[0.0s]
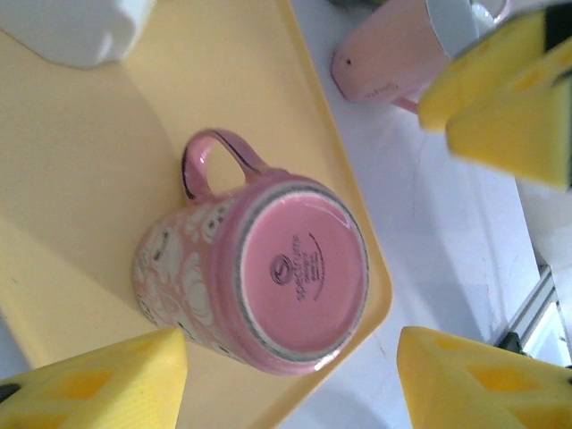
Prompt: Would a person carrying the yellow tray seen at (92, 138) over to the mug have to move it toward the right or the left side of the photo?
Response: right

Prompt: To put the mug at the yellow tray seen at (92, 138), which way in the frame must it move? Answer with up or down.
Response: up

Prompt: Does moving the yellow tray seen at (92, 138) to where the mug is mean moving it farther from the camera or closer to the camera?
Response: closer

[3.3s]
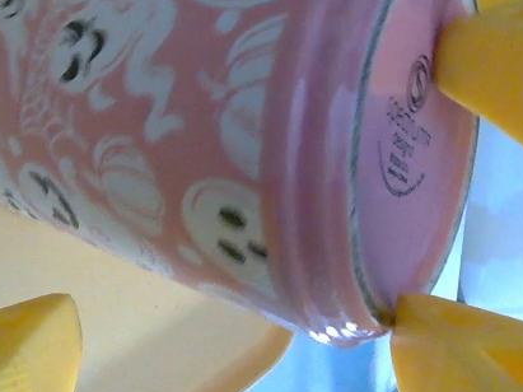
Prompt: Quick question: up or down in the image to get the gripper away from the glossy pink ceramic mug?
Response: down

